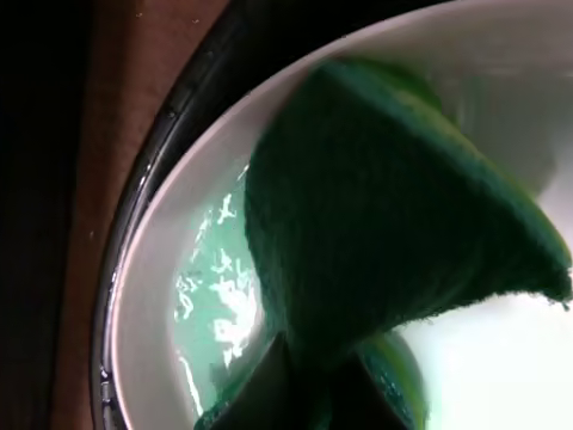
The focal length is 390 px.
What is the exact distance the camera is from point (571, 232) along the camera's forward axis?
3.67 inches

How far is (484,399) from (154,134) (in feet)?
0.394

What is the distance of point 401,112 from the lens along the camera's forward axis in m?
0.078

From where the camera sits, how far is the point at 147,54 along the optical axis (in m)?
0.095

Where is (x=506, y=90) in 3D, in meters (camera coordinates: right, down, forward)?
(0.049, -0.028, 0.082)

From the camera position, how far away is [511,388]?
0.111 metres

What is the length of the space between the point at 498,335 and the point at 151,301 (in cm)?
9.6

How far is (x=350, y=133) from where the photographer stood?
0.259ft

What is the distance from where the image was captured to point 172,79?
0.315 feet

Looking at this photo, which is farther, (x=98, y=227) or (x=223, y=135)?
(x=98, y=227)

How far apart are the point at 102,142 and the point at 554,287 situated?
12.6cm

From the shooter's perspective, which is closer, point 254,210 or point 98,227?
point 254,210

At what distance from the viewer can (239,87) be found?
0.288ft

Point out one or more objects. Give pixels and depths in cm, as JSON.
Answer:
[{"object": "green sponge", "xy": [392, 203], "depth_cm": 8.0}]

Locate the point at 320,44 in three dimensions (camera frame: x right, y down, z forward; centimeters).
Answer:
(0.7, -3.6, 8.1)

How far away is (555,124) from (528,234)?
26 millimetres

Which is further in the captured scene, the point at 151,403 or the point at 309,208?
the point at 151,403

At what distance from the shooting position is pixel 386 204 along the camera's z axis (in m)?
0.080
